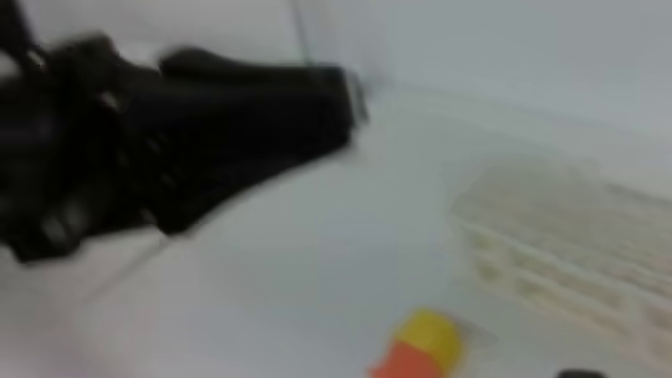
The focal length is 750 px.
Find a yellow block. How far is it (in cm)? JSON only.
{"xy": [427, 331], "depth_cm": 53.9}
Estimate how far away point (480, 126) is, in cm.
82.5
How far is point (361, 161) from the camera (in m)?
0.82
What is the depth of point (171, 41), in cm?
130.4
